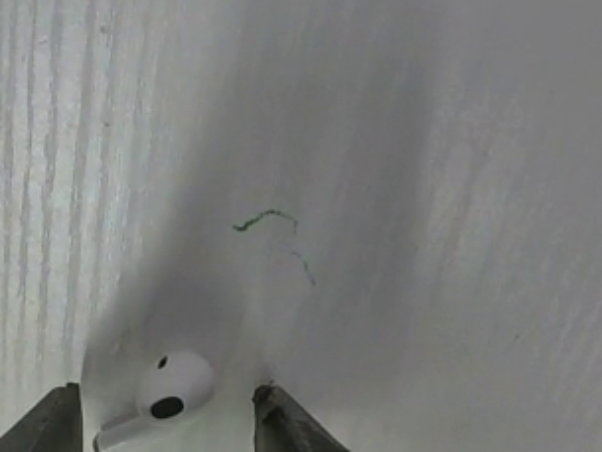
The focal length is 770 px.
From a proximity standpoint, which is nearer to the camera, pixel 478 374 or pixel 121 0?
pixel 121 0

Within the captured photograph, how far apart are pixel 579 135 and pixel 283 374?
65 mm

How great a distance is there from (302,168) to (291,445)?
0.160 feet

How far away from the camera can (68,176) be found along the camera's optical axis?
136 mm

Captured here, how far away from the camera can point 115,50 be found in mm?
129

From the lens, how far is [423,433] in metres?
0.151

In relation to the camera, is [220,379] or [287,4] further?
[220,379]

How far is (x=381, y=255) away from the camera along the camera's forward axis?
0.459ft

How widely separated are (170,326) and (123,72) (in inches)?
1.87

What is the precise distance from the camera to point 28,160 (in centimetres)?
13.5

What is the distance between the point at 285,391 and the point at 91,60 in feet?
0.232

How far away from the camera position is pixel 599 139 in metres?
0.134

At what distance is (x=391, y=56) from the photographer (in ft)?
0.425

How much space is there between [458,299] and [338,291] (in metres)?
0.021

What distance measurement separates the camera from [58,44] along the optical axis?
0.129 metres

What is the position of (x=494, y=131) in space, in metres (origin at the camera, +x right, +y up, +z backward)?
(0.031, 0.015, -0.133)

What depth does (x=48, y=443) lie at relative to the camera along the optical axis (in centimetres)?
10.6

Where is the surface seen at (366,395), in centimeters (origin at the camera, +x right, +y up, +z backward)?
(1.2, -3.3, -14.9)

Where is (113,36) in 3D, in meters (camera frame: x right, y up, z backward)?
(-0.031, 0.031, -0.128)

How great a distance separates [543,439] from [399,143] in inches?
2.53
